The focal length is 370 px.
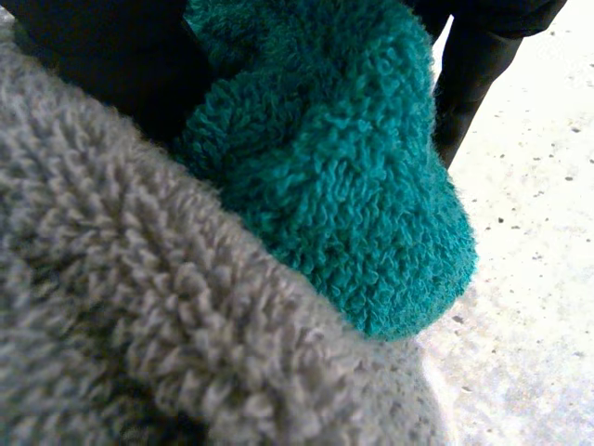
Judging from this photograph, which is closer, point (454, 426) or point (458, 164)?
point (454, 426)

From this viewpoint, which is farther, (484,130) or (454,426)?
(484,130)

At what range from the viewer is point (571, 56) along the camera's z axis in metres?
0.523

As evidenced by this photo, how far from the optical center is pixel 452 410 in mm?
435

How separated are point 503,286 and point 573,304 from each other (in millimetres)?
82

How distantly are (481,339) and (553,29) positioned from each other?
464mm

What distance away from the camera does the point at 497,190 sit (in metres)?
0.491

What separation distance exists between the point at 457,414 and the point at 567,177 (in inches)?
13.36

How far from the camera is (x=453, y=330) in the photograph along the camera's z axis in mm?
457

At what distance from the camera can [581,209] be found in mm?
472

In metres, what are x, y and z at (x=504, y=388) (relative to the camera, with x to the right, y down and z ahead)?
(0.252, 0.202, 0.434)

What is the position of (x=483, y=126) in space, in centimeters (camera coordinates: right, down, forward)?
(26.8, -13.2, 51.5)

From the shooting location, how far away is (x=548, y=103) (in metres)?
0.511

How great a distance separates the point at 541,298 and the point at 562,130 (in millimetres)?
235

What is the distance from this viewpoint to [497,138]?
508 millimetres

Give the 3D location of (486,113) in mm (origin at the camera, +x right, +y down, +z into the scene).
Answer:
(276, -152, 519)

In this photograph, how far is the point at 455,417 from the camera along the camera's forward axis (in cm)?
43.3

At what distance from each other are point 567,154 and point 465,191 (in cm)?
14.6

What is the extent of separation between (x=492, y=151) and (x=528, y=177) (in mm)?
58

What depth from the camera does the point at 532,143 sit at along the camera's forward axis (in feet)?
1.642
